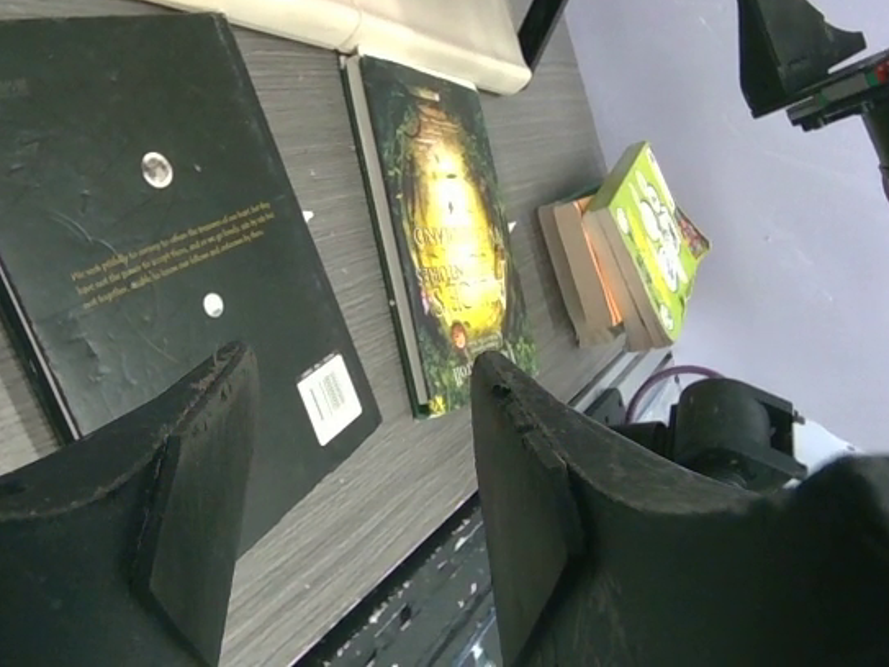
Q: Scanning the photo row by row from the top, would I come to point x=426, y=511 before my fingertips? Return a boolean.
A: false
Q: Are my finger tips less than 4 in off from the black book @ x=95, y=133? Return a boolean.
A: false
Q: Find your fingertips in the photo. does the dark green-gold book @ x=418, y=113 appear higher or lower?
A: higher
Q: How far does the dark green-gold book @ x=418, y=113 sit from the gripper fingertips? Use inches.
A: around 13.0 in
